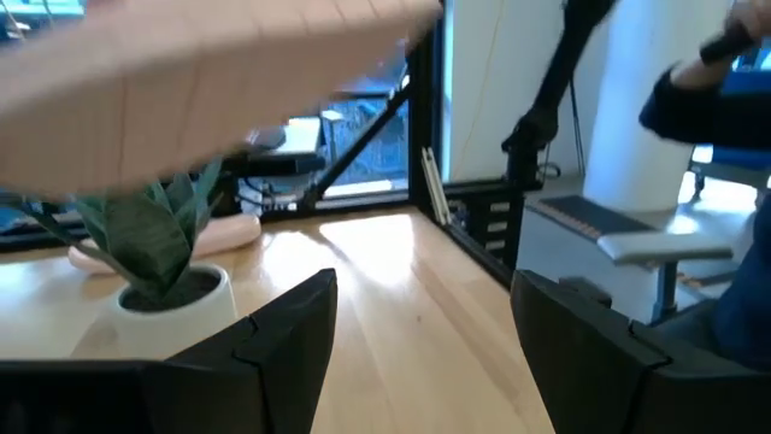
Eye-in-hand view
If the gripper swept sideways toward the plant, which of its sides, left or right, would the gripper reach first, as seen from the camera? Answer: Right.
Which image half, right or left, should the arm drop a lid in so it shares a side with the plant? Answer: Left.
